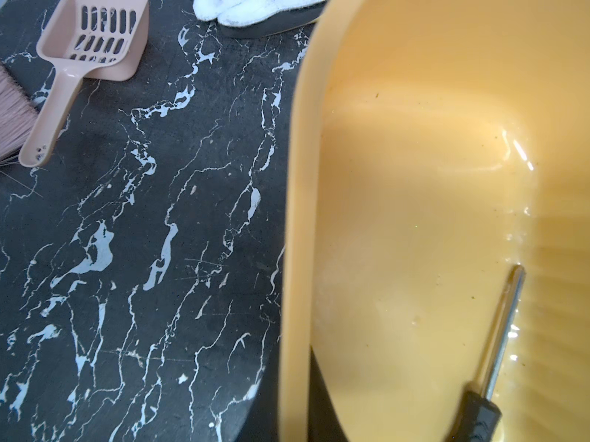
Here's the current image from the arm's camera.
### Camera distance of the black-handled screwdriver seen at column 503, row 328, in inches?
5.5 inches.

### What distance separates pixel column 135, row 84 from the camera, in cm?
24.6 centimeters.

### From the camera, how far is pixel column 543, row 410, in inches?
5.1 inches.

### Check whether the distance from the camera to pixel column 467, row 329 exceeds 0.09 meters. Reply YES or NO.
YES.

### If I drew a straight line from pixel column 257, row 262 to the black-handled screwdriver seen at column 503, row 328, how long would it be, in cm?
16.0 centimeters.

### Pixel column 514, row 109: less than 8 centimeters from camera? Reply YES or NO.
NO.

